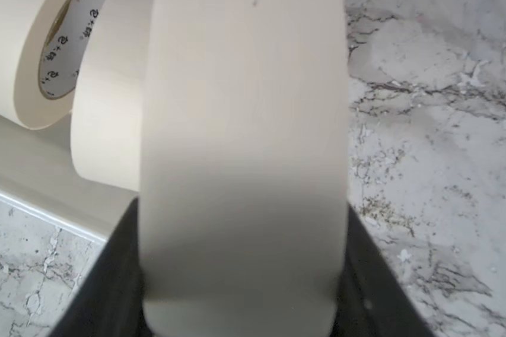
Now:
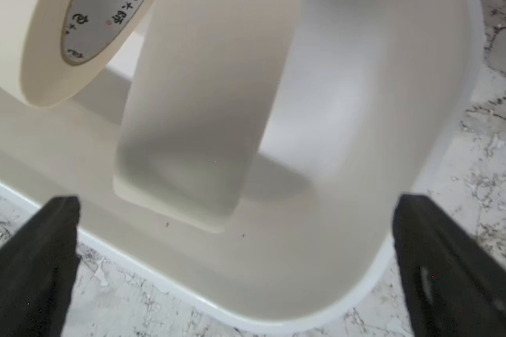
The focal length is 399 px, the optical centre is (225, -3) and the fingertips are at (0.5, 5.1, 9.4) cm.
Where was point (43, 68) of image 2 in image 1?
[29, 99]
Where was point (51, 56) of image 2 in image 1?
[33, 91]
